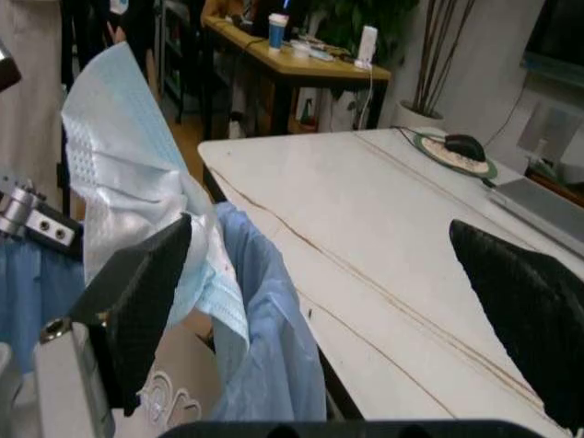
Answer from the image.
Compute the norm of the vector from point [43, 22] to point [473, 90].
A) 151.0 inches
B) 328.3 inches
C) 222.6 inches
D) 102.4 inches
D
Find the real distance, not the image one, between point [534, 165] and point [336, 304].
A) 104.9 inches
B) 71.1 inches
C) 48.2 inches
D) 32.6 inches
B
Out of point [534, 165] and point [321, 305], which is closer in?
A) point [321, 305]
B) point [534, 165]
A
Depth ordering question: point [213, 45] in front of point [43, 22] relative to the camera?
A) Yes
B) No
B
